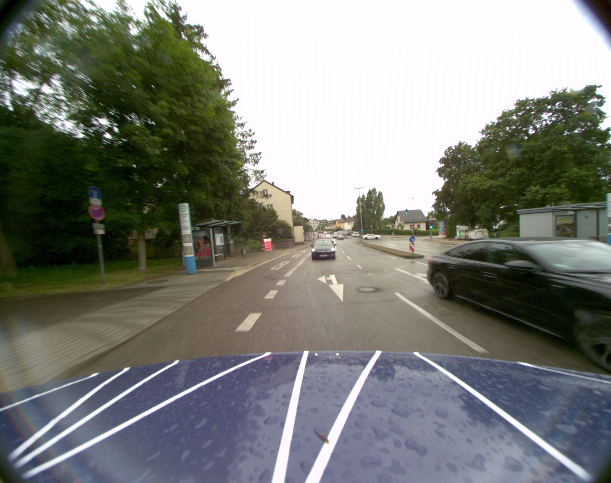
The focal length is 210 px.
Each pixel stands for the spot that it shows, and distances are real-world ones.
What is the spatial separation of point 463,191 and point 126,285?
1565 inches

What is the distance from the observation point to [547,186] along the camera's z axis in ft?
77.6

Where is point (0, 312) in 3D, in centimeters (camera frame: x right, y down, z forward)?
(-824, 185, 578)

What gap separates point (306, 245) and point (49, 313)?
34014 millimetres

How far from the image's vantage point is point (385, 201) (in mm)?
76821

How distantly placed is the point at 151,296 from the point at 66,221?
9.68 meters

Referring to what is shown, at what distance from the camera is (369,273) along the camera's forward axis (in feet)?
33.0

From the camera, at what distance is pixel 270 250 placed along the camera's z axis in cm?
2797

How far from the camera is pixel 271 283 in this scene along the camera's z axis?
28.3 ft

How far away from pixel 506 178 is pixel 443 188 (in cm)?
1513

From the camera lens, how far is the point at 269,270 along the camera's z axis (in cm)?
1212

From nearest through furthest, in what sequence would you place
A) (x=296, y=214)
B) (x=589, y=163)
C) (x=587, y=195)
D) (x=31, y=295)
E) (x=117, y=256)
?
(x=31, y=295)
(x=117, y=256)
(x=587, y=195)
(x=589, y=163)
(x=296, y=214)

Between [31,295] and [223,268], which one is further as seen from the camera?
[223,268]

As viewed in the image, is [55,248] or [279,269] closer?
[279,269]

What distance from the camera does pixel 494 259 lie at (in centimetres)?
534

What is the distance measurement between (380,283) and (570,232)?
20.9 metres

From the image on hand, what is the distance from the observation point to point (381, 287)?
7335 mm

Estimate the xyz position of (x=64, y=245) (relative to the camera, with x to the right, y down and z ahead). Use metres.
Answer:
(-13.58, 0.09, 12.04)

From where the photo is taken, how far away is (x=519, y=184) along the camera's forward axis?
26064mm

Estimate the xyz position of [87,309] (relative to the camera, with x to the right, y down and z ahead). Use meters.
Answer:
(-5.96, 1.79, 5.84)

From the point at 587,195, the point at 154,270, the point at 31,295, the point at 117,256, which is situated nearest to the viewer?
the point at 31,295

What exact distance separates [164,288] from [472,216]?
4658cm
